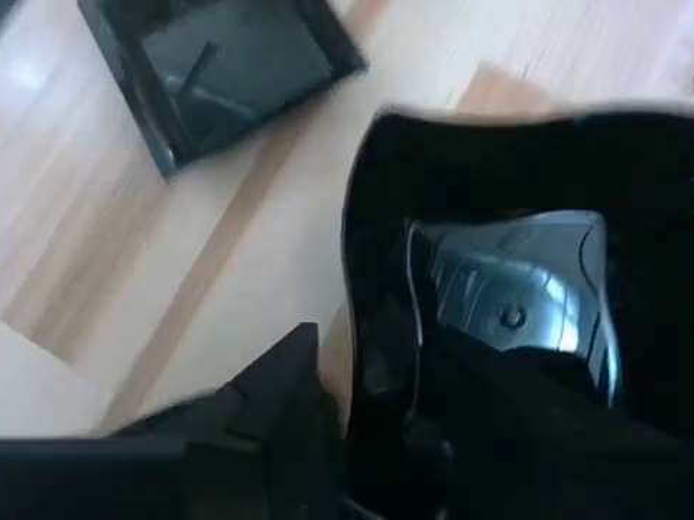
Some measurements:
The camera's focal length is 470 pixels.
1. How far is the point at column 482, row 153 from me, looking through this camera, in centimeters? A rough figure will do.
~11 centimeters
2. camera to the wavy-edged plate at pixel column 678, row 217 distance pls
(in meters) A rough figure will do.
~0.11 meters
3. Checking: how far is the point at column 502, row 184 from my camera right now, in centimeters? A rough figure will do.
~11 centimeters
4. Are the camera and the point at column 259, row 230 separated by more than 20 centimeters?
no
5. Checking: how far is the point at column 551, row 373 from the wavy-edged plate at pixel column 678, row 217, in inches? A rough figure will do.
~2 inches
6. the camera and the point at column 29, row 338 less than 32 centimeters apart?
yes
